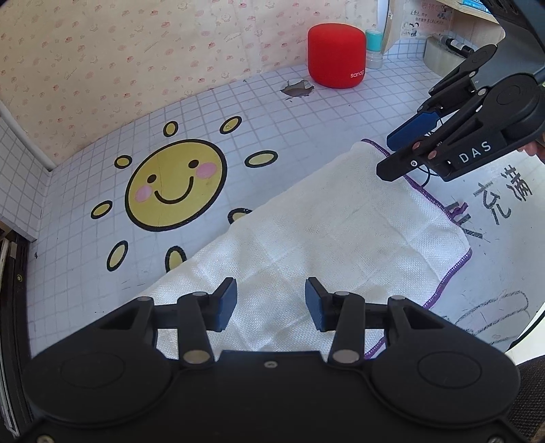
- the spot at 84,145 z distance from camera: 30.6 centimeters
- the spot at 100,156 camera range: 28.7 centimeters
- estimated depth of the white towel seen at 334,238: 18.9 centimeters
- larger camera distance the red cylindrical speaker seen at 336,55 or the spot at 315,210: The red cylindrical speaker seen at 336,55
